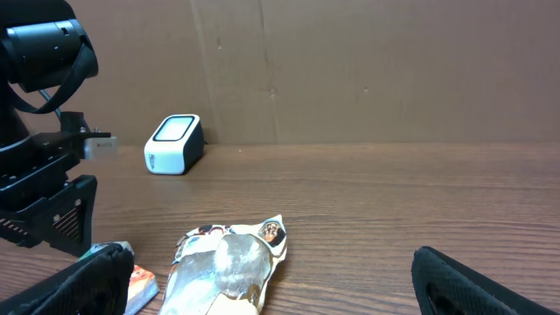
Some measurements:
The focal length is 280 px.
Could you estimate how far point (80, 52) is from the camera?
243 mm
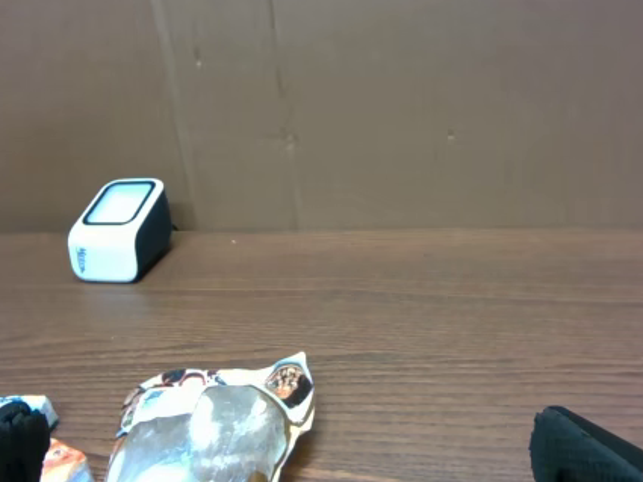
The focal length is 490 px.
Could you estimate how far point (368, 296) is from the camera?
486 mm
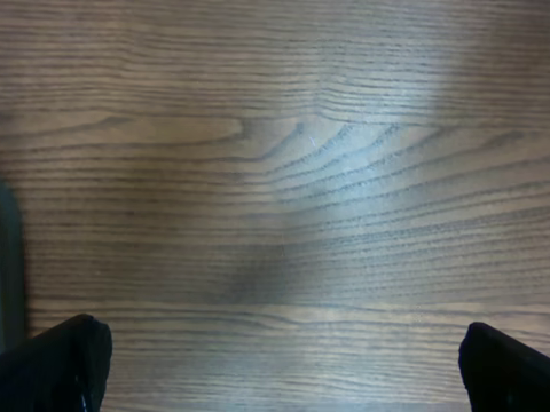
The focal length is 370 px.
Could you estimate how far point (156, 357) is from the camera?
256 mm
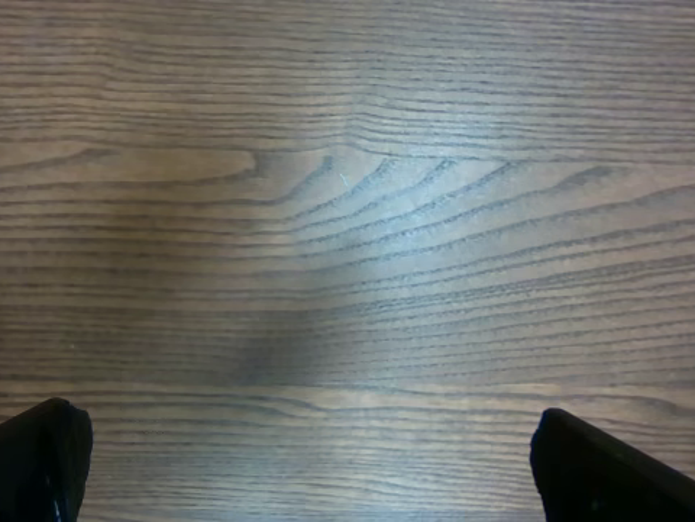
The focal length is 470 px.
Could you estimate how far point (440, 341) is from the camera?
259 mm
